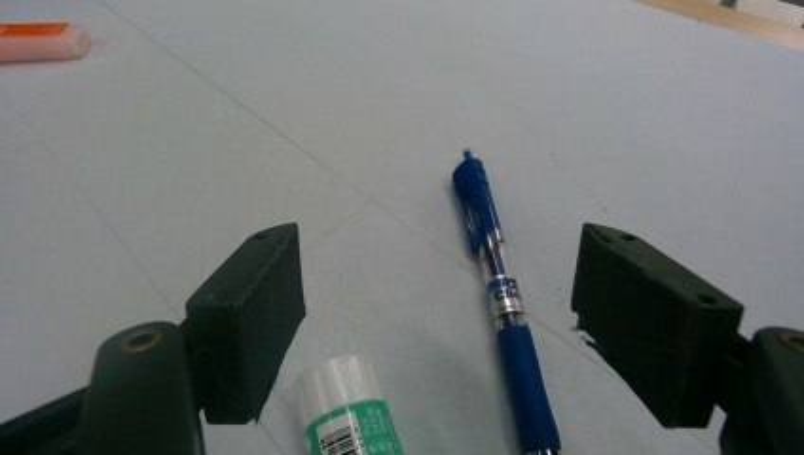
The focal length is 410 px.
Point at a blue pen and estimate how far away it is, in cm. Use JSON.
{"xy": [520, 380], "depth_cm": 13.2}
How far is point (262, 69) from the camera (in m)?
0.265
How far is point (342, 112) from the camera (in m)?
0.236
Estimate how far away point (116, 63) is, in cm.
26.9
